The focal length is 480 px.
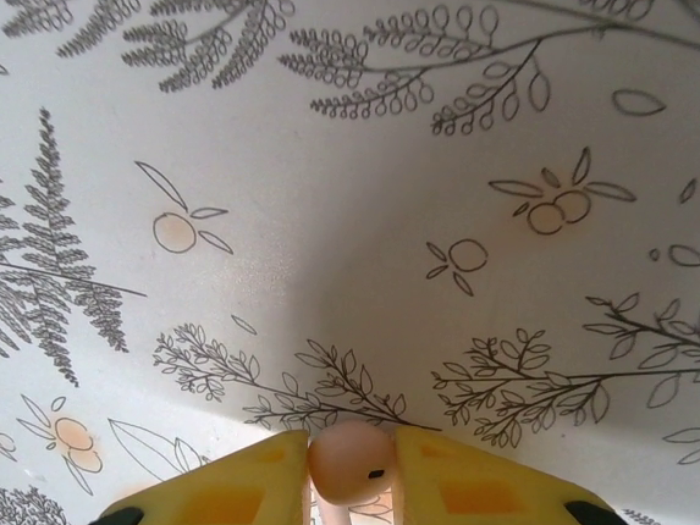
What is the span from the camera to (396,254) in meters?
0.079

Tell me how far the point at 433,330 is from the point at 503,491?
27mm

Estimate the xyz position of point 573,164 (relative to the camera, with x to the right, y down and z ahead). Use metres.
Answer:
(0.032, -0.014, 0.068)

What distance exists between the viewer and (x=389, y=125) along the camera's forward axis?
7.1 cm

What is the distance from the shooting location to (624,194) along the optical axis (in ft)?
0.223

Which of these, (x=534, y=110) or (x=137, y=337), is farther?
(x=137, y=337)

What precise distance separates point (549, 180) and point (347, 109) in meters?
0.031

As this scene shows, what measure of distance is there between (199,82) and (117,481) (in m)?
0.102

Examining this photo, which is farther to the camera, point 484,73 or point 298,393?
point 298,393

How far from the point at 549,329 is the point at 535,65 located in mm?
41

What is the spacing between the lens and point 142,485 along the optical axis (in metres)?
0.118

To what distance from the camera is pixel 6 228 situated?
0.314 ft

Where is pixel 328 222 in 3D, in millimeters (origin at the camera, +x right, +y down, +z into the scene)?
(-4, -7, 80)

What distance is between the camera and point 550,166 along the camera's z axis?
6.9cm

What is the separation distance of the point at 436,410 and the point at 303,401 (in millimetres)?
26

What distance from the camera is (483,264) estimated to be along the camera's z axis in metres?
0.076

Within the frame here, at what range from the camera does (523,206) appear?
7.2cm

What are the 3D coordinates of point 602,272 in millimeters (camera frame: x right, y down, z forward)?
(39, 2, 73)

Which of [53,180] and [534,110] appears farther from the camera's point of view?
[53,180]

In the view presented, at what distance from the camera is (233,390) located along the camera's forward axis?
9.8cm
